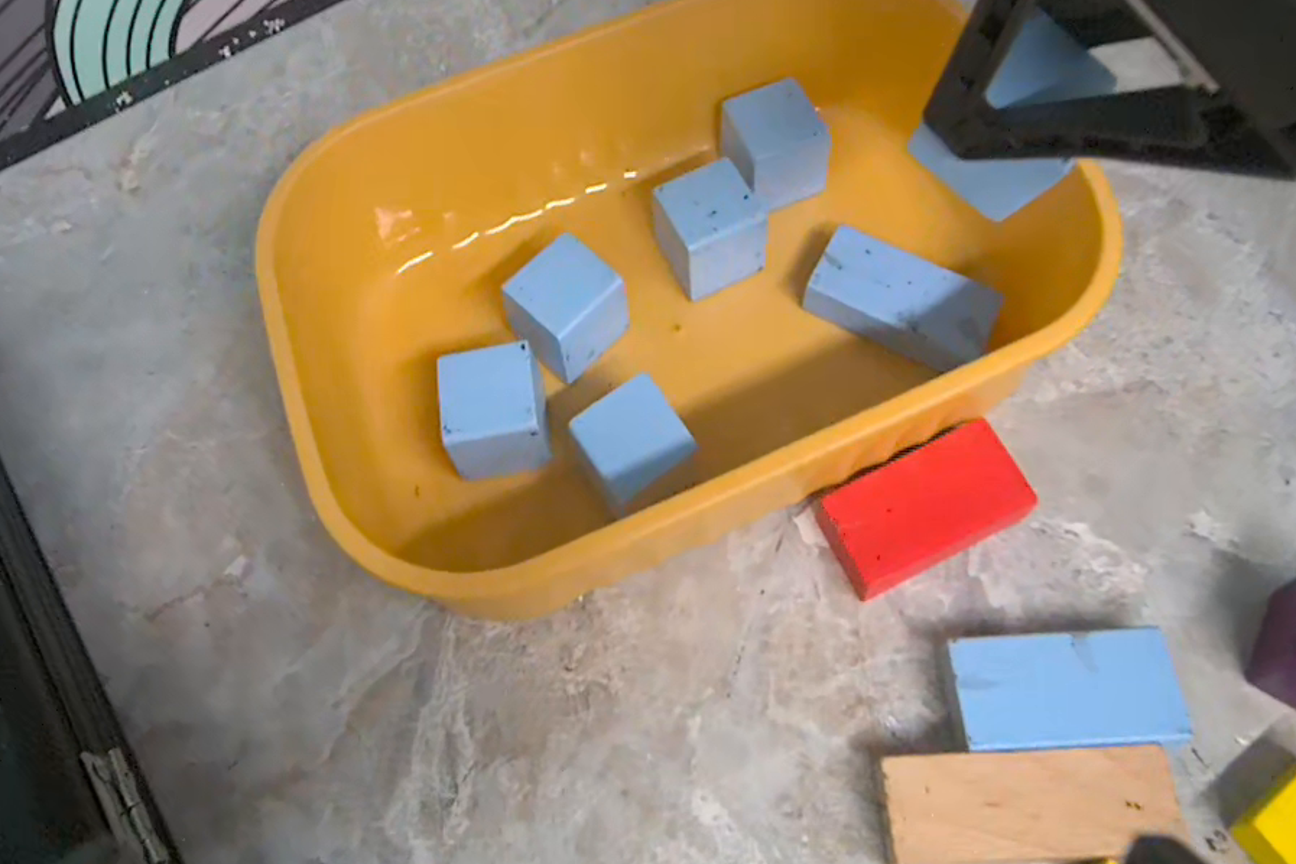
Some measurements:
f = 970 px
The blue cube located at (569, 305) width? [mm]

36 millimetres

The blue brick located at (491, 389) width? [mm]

33 millimetres

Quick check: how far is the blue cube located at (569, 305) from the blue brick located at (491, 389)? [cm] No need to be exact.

4 centimetres

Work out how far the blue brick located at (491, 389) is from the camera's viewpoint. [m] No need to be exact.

0.31 metres

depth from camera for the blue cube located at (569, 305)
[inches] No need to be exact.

13 inches

